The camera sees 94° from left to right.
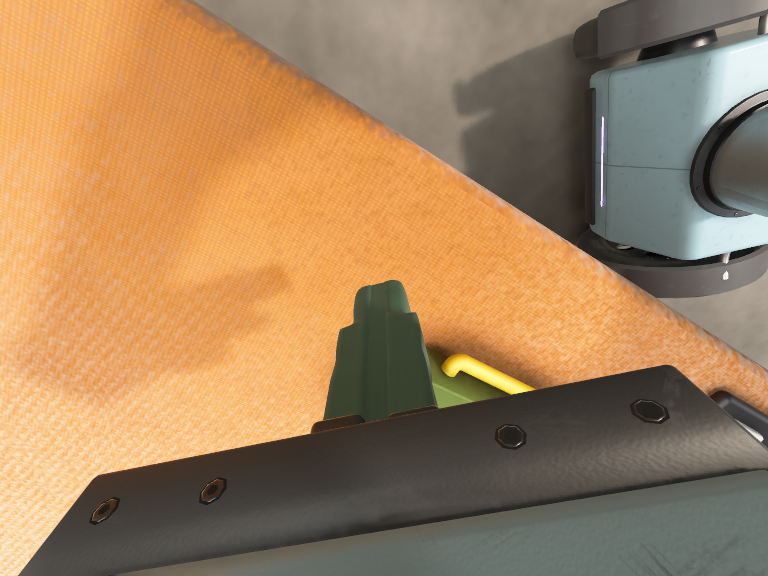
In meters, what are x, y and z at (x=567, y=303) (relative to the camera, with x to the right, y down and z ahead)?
(0.138, 0.012, 0.267)

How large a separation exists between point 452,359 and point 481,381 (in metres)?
0.044

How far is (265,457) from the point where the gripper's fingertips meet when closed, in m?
0.094

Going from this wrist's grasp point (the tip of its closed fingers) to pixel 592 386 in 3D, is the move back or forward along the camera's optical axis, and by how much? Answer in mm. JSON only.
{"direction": "back", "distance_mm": 93}

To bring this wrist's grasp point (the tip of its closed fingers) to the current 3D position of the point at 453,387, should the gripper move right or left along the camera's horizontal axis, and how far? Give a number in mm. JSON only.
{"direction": "right", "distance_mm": 49}

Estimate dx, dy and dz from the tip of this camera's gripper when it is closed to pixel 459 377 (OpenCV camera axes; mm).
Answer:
(57, 61, 115)

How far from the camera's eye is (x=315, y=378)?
0.980 ft

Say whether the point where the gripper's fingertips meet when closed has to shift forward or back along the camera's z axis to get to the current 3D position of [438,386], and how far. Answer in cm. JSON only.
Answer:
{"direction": "forward", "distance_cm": 9.2}

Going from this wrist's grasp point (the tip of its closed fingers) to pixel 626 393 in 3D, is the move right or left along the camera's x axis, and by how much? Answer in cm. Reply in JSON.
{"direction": "right", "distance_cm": 3.9}

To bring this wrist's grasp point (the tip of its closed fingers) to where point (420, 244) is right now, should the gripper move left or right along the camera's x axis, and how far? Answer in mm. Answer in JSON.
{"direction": "right", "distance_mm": 25}

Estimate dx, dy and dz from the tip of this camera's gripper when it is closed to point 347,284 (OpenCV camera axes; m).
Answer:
(-0.027, -0.009, 0.106)

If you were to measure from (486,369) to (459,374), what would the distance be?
0.88 inches

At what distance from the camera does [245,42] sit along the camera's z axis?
0.198 meters

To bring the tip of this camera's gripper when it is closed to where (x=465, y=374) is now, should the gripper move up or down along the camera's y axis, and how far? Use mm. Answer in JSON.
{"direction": "down", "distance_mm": 61}

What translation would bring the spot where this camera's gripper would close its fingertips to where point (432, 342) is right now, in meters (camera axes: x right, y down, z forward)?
(0.039, 0.037, 0.130)

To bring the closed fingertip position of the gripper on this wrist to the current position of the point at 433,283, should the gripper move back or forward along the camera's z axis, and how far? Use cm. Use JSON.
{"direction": "forward", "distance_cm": 10.6}

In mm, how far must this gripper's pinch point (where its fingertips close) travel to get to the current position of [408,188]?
104

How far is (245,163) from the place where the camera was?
8.69 inches

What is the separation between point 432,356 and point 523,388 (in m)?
0.071

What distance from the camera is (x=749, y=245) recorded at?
642mm
